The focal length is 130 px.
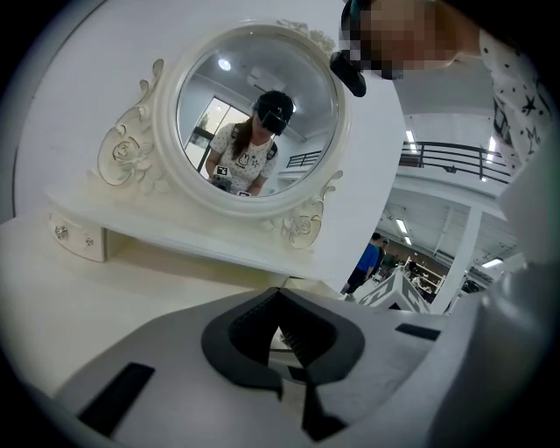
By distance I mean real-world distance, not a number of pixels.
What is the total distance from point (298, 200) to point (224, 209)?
0.658ft

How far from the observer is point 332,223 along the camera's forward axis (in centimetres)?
51.1

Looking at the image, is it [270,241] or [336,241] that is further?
[336,241]

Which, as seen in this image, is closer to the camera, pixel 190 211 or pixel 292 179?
pixel 190 211

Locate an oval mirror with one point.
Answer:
(254, 113)

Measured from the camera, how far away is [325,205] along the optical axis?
452mm

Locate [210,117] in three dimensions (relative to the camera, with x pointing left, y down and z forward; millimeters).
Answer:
(164, -254, 242)

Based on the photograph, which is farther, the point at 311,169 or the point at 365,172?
the point at 365,172

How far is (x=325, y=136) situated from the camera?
371 mm

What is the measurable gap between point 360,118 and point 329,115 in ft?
0.64

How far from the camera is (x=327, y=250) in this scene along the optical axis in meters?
0.56

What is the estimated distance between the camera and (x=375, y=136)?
49.2 centimetres

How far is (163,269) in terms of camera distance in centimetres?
20.7

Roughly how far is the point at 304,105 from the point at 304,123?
0.06 meters

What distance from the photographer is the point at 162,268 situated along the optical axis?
0.681ft

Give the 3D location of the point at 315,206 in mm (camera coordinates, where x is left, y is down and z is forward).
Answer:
(-115, -56, 415)

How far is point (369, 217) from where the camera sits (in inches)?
26.77

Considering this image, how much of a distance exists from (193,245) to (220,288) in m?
0.12
